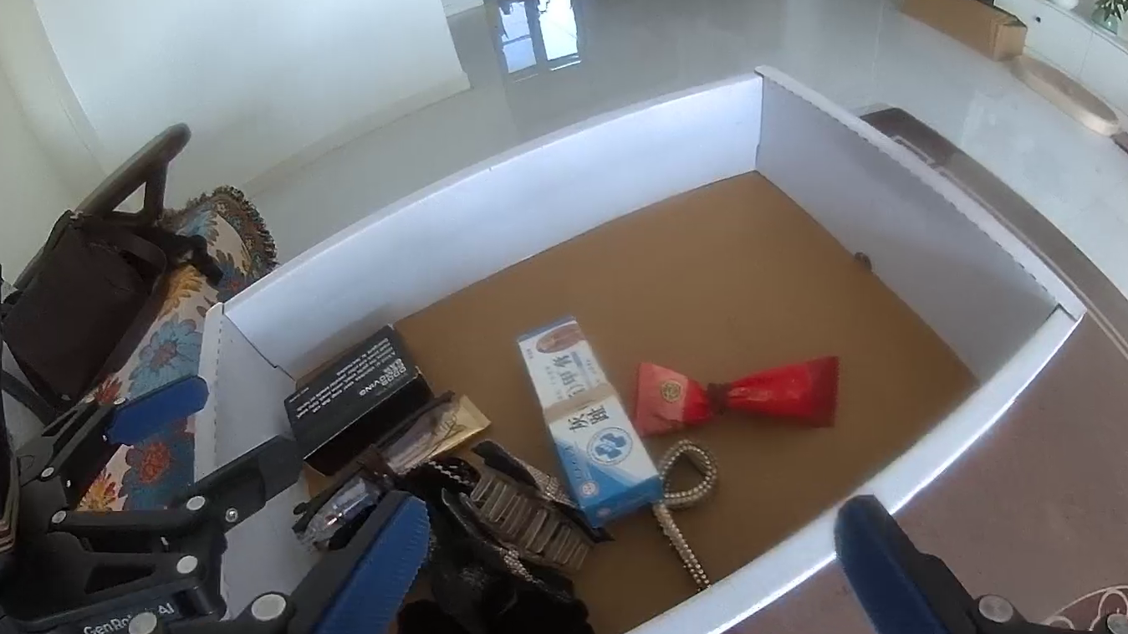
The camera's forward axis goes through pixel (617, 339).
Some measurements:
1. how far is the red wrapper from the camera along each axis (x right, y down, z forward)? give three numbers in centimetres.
(6.6, 3.2, 31.1)
